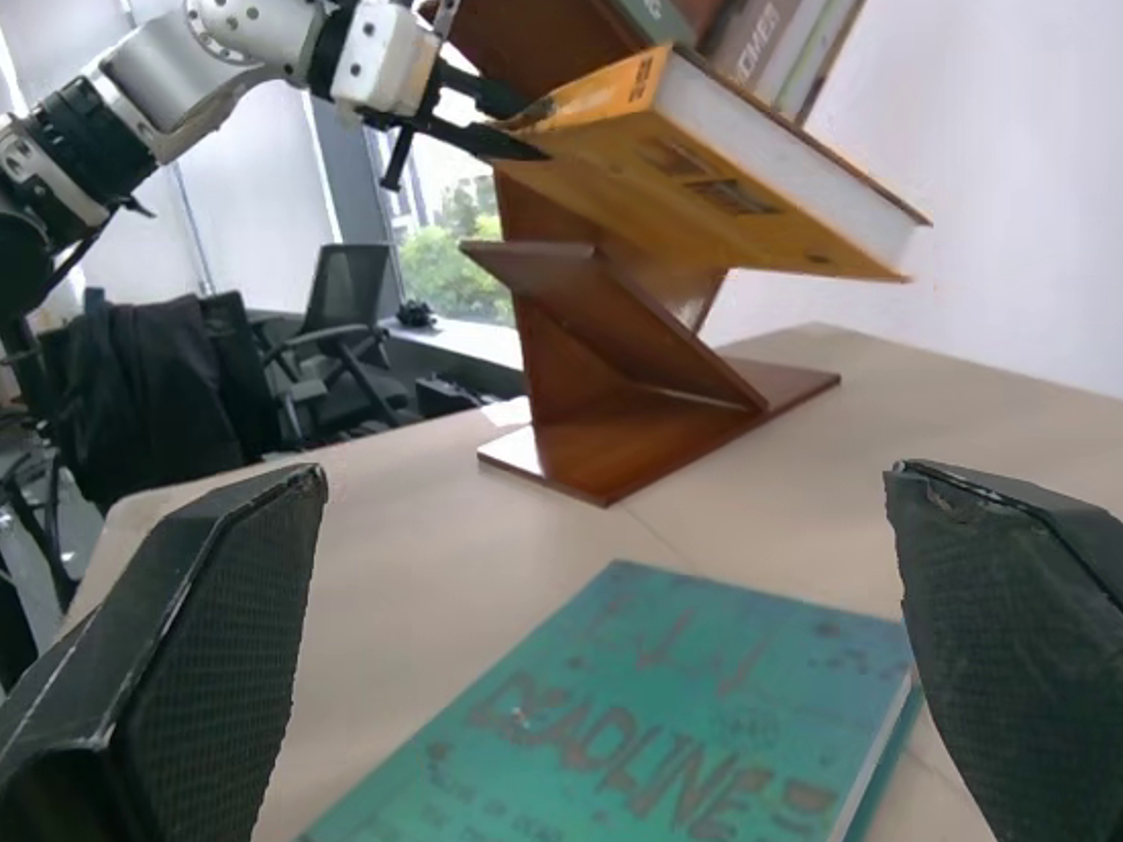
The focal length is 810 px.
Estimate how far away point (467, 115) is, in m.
0.503
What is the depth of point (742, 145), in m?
0.378
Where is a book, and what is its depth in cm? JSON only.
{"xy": [706, 162], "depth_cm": 39.0}
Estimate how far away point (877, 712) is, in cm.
30.2
